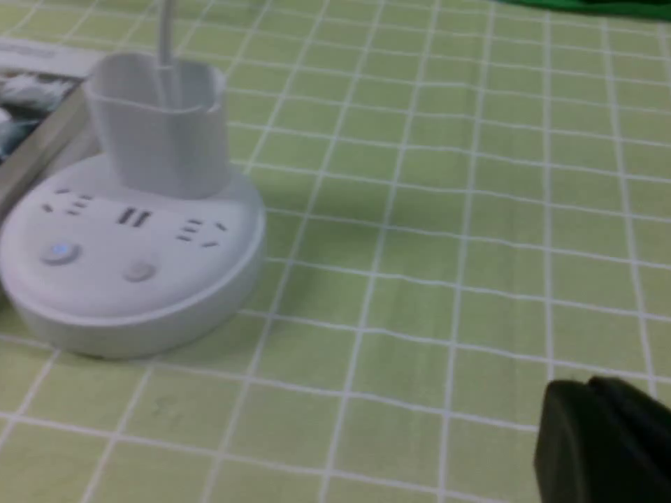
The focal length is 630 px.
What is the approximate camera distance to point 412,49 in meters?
0.52

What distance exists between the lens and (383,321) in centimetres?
33.8

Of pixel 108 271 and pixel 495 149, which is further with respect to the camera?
pixel 495 149

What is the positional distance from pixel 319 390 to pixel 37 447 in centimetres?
12.6

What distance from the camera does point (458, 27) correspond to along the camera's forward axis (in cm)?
55.1

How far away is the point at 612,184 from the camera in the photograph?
1.412 feet

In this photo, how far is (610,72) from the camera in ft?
1.71

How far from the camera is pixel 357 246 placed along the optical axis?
37.5 centimetres

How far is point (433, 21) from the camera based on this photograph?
555 millimetres

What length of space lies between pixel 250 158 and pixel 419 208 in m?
0.12

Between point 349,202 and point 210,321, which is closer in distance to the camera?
point 210,321

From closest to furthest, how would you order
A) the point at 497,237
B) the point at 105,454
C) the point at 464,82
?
the point at 105,454, the point at 497,237, the point at 464,82

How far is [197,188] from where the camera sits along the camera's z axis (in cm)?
34.0

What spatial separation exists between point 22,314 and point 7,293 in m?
0.04

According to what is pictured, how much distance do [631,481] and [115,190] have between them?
1.013 ft

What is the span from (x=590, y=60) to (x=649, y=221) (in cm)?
18.9

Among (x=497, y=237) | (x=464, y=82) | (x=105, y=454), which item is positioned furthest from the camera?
(x=464, y=82)

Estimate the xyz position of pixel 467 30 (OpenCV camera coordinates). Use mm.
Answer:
(114, -191, 550)

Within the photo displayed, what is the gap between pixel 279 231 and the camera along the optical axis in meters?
0.38

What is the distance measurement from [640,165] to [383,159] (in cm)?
18.2

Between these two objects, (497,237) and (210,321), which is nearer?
(210,321)

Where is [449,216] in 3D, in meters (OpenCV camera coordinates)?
(0.072, -0.022, 0.399)

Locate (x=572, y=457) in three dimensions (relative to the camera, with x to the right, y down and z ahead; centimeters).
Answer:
(3.7, 3.2, 9.8)
